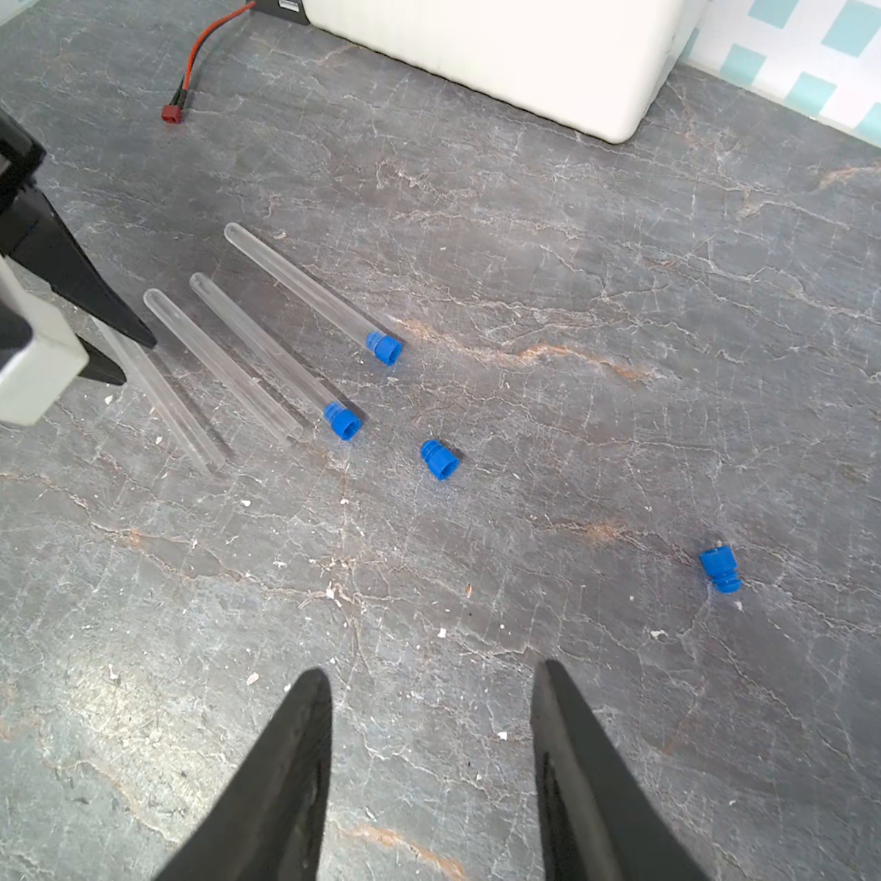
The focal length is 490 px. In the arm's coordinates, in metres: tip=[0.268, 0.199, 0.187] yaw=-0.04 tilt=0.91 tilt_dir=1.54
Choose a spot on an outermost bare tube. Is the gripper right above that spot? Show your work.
Outermost bare tube: at (181, 419)
Where the gripper would land: (433, 690)
Error right in the picture ≈ -0.158 m
Error up in the picture ≈ 0.142 m
Picture right, in the arm's axes = (cos(yaw), sin(yaw)) = (cos(-0.04), sin(-0.04)) = (0.999, -0.040)
Picture up, in the arm's axes = (-sin(yaw), cos(yaw)) = (0.040, 0.999)
Move = error right * picture right + error up * picture up = -0.158 * (0.999, -0.040) + 0.142 * (0.040, 0.999) = (-0.152, 0.148) m
New position = tip + move = (0.268, 0.199) + (-0.152, 0.148) = (0.116, 0.347) m
Distance to move = sqrt((-0.152)^2 + 0.148^2) = 0.212 m
Lined up (within 0.02 m)? 0.212 >= 0.02, so no
